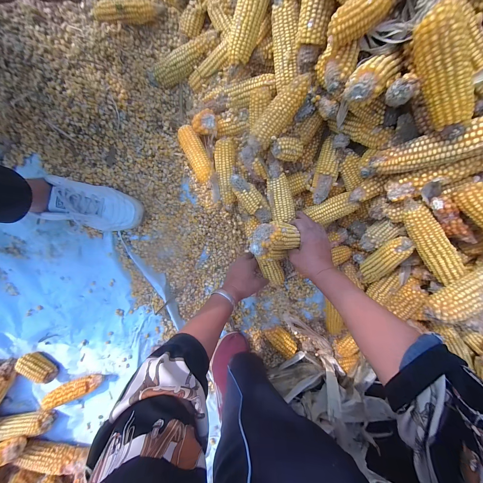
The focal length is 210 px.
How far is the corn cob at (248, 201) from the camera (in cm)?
45.0
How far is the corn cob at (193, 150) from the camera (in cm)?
48.0
